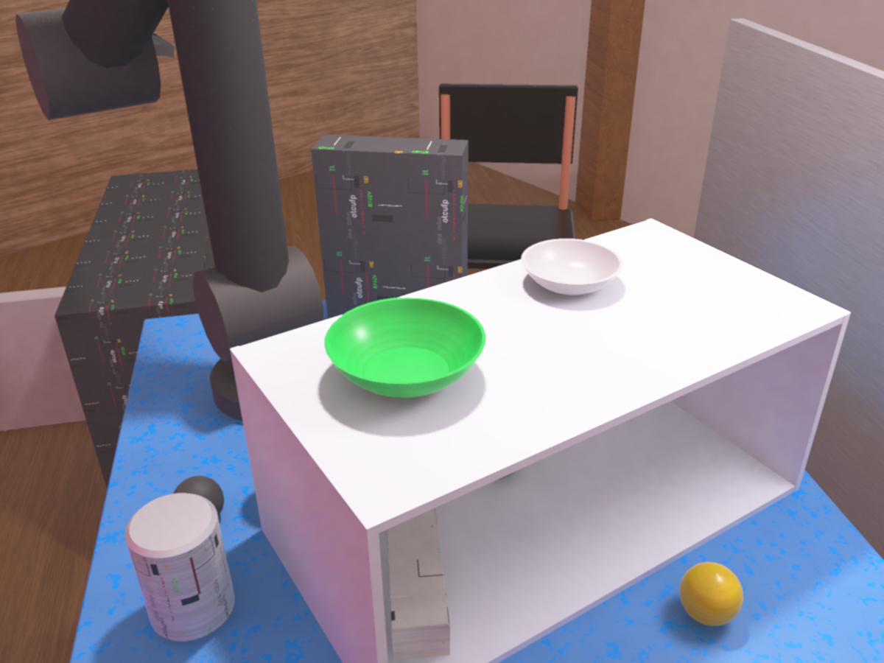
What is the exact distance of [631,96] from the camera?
11.095 feet

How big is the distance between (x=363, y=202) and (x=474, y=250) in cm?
135.1

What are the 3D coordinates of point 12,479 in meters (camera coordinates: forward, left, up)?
(2.235, 1.181, -0.407)

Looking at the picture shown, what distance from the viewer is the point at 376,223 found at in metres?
1.05

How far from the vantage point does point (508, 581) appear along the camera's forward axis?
74.5 centimetres

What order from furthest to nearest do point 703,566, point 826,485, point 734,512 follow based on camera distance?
point 826,485, point 734,512, point 703,566

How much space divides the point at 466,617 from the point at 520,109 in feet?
6.60

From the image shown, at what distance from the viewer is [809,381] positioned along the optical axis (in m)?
0.80

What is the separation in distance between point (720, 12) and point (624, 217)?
3.186ft

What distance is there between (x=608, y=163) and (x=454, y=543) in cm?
297.4

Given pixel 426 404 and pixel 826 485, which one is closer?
pixel 426 404

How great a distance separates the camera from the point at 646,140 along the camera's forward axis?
341.5 cm

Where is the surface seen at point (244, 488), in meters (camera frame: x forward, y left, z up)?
(0.866, 0.210, -0.168)

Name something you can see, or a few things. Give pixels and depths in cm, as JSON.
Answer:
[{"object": "box", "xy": [389, 216], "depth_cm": 104.4}]

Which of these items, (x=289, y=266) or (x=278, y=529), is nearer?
(x=278, y=529)

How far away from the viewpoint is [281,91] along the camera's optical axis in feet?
12.97

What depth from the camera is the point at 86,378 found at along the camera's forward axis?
1.58 meters

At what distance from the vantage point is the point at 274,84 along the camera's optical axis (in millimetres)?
3916
